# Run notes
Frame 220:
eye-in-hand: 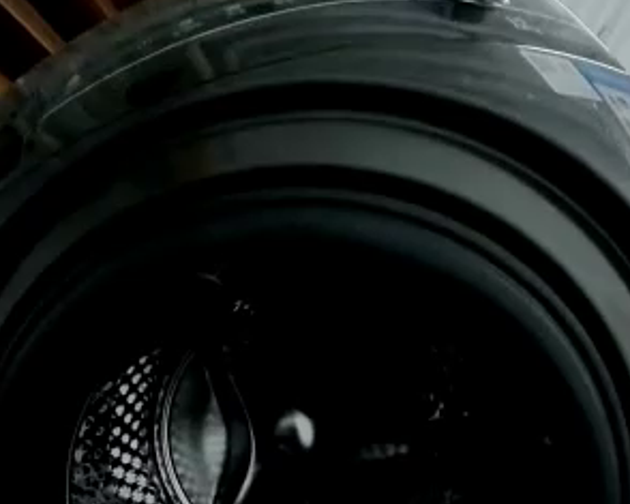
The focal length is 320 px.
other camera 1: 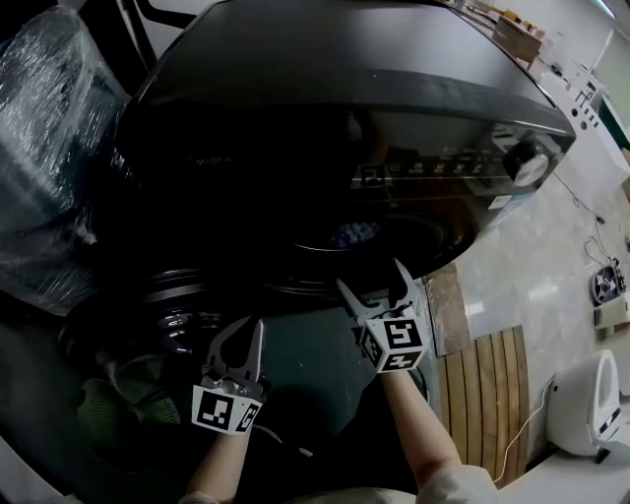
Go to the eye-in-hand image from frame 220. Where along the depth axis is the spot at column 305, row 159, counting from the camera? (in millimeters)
146 millimeters

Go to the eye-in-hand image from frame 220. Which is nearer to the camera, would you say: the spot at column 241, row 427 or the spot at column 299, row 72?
the spot at column 299, row 72

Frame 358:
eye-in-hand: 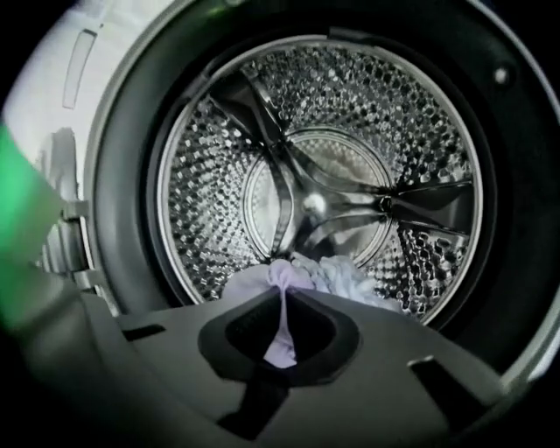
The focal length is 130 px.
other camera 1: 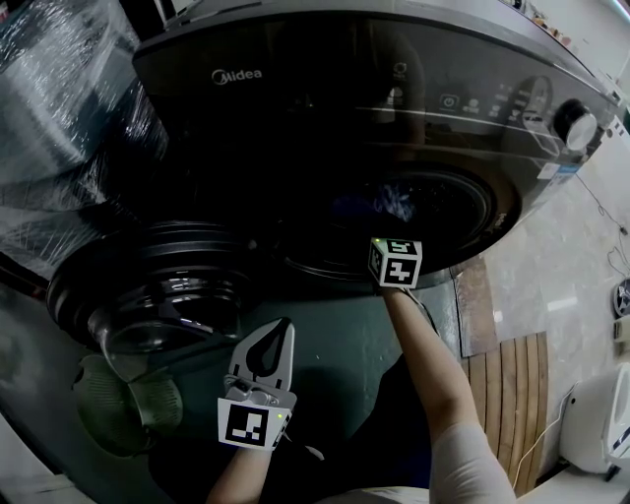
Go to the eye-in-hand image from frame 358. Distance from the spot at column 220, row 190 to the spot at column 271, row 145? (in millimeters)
228 millimeters

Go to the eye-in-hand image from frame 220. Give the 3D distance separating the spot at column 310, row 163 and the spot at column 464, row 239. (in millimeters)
67 millimeters

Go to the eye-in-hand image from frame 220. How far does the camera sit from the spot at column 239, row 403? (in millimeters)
535 millimeters

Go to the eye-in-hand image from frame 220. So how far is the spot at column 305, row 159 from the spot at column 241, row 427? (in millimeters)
528 millimeters

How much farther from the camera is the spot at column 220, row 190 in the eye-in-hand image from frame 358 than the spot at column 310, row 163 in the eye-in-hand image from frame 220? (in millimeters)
225 millimeters

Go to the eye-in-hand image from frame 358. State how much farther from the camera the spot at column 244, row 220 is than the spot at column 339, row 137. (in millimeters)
125 millimeters

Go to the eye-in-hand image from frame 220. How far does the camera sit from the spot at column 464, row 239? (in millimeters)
137 millimeters

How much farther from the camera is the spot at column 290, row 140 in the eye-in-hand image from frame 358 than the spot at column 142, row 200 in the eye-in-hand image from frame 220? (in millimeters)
271 millimeters

